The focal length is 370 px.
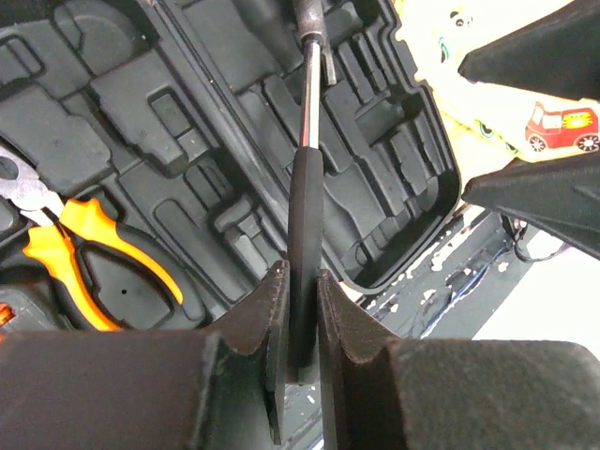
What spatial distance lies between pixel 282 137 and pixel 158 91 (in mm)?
76

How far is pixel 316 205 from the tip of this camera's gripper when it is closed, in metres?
0.03

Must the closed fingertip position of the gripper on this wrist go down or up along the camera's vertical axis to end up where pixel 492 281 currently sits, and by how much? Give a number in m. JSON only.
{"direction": "down", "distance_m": 0.039}

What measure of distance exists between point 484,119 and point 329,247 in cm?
22.8

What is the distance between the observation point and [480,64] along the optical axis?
0.18 metres

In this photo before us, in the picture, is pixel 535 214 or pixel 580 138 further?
pixel 580 138

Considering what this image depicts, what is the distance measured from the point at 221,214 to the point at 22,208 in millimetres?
98

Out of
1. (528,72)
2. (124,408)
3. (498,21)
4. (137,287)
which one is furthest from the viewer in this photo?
(498,21)

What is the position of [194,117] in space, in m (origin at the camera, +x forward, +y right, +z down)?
(0.204, -0.062, -0.062)

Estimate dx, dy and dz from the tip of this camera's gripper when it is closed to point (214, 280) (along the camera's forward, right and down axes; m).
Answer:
(0.086, -0.058, 0.015)

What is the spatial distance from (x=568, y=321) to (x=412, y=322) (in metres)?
0.28

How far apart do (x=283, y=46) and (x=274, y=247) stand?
0.434 ft

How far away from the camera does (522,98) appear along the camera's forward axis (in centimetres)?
38.4

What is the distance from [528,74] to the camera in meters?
0.18

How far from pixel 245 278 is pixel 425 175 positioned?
170 millimetres

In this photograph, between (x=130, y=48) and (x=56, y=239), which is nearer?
(x=56, y=239)

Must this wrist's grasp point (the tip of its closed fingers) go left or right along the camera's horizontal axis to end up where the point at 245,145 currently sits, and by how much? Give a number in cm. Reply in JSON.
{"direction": "left", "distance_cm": 3.5}

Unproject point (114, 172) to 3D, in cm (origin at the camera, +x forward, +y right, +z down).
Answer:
(19.8, -10.4, -3.1)

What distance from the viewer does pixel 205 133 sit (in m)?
0.21

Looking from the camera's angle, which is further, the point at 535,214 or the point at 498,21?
the point at 498,21

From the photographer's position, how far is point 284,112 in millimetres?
233

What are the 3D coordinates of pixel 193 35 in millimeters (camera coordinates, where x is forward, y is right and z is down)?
(195, -60, -104)

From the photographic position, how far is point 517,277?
411mm

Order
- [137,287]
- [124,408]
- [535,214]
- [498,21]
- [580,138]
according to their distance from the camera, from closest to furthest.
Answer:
[124,408] < [535,214] < [137,287] < [498,21] < [580,138]

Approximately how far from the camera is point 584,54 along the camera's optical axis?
164 mm

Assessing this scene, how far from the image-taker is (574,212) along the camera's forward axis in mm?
137

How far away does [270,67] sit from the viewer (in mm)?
235
